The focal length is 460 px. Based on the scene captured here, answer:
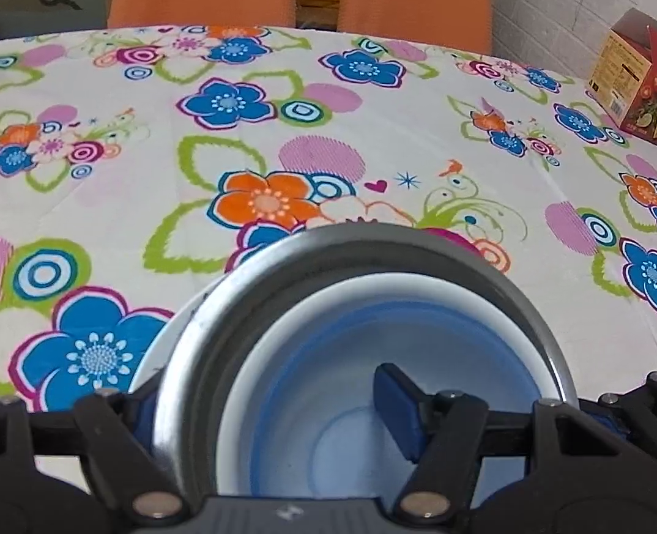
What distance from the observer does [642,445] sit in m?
0.12

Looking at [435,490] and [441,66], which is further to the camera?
[441,66]

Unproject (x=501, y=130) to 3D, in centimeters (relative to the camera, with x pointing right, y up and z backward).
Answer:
(17.6, 13.5, -42.0)

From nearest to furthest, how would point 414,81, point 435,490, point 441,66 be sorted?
point 435,490
point 414,81
point 441,66

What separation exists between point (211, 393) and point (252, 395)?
1.1 centimetres

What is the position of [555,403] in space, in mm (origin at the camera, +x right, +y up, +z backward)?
(54, -32, -95)

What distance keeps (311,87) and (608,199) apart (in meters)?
0.31

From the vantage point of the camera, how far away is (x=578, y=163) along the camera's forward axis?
0.42 metres

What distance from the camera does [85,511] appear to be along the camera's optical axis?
53mm

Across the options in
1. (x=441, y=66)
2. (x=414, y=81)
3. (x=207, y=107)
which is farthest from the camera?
(x=441, y=66)

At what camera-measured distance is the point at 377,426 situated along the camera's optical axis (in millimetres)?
150

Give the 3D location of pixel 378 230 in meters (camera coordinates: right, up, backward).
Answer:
(0.016, 0.011, -0.145)

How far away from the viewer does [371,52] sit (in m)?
0.48

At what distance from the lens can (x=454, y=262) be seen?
14.8 centimetres

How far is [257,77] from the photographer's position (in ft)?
1.30

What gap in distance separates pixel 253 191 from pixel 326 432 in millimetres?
188

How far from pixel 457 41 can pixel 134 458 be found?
42.47 inches

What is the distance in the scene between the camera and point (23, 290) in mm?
209

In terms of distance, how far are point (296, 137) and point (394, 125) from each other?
9.4 cm

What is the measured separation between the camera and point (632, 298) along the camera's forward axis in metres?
0.30

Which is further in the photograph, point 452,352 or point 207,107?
point 207,107

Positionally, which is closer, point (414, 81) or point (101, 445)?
point (101, 445)

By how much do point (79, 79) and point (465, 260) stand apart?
38.3 cm
